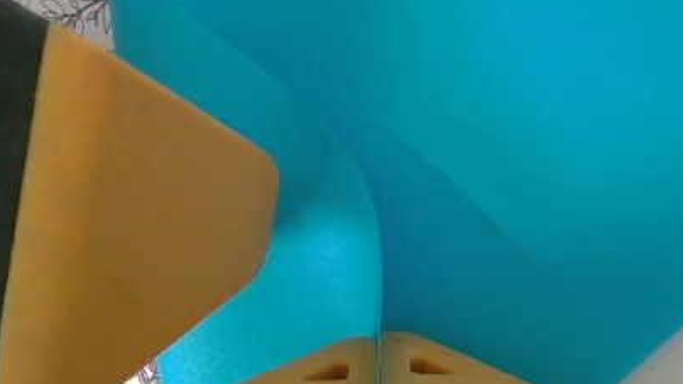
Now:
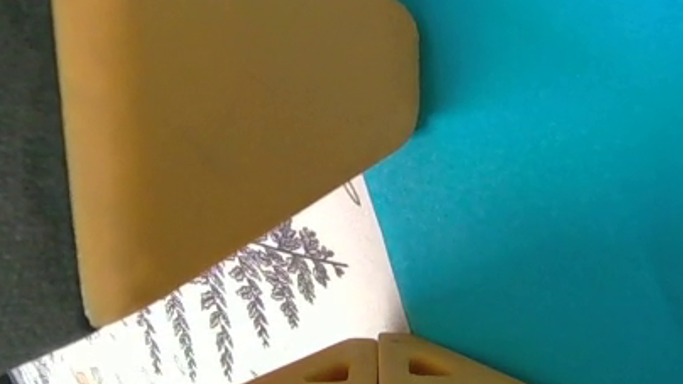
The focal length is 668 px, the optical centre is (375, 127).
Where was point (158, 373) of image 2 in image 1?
out of view
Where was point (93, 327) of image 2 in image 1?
moved
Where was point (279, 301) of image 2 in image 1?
out of view
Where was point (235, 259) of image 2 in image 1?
out of view
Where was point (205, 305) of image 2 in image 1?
out of view
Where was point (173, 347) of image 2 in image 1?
out of view
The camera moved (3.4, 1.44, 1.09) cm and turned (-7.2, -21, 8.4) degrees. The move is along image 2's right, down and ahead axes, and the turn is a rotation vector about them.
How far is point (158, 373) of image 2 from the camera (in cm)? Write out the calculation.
In image 1: out of view, so can't triangulate
Estimated depth ≈ 16.4 cm
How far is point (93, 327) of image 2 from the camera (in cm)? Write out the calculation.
In image 1: it moved, so can't triangulate
Estimated depth ≈ 5.3 cm
